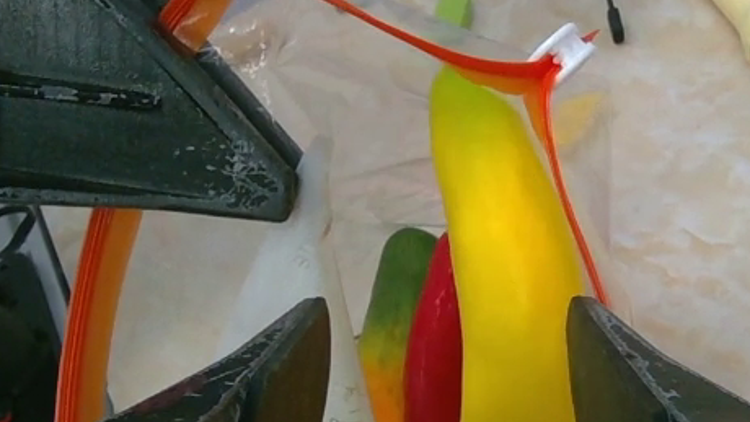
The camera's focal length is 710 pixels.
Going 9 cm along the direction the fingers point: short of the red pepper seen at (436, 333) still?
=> no
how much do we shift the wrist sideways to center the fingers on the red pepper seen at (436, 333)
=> 0.9 cm left
